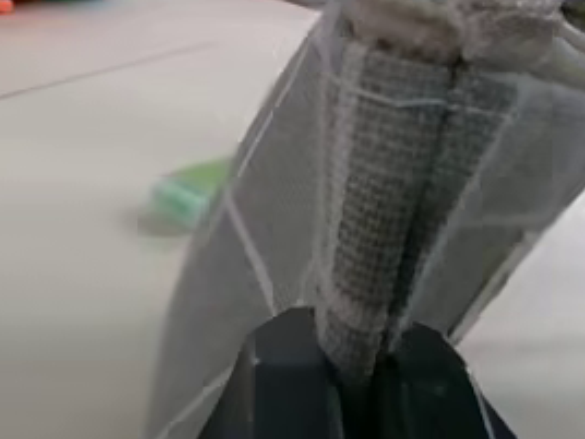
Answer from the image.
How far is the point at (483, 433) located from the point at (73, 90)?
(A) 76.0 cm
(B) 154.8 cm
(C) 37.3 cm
C
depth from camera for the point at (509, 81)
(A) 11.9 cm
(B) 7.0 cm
B
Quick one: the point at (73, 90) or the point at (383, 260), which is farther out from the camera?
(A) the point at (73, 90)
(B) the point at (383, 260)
A
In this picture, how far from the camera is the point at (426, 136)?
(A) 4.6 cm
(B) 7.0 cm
B
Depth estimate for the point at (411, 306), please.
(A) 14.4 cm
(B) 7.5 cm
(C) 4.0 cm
B
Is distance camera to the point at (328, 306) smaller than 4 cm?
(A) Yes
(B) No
B
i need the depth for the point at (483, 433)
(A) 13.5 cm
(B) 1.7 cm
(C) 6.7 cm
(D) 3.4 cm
C
